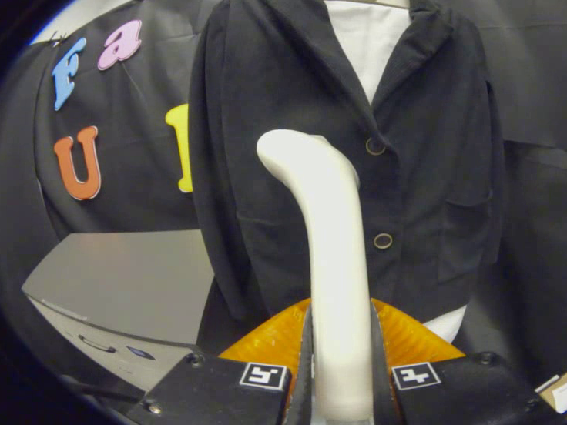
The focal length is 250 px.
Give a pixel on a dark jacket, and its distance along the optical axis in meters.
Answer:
(440,152), 0.242 meters

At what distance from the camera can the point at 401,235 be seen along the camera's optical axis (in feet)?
0.873

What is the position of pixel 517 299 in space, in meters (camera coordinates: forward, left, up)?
(0.419, -0.631, -0.310)

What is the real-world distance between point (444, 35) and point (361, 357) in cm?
38.4

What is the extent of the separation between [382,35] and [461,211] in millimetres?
279

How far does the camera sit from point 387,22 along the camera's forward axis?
193mm

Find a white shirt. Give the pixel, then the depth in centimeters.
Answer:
(369, 37), 20.4 centimeters

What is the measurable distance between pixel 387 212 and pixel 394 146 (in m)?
0.085

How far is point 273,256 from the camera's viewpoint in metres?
0.287

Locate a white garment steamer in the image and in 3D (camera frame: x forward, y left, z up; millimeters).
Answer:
[328,245], at (121, -22, -19)

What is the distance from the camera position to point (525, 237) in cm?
38.7

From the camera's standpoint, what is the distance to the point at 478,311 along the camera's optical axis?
23.55 inches

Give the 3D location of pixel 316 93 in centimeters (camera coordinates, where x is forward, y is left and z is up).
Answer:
(22.0, -2.6, 13.6)

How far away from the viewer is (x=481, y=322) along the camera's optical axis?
0.574m

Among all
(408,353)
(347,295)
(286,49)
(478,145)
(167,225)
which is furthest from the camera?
(167,225)

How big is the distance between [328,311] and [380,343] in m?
0.030

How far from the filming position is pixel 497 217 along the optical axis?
0.282m

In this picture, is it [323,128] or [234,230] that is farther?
[234,230]

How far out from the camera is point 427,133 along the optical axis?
23.6cm

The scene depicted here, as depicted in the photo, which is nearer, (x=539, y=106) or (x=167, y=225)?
(x=539, y=106)
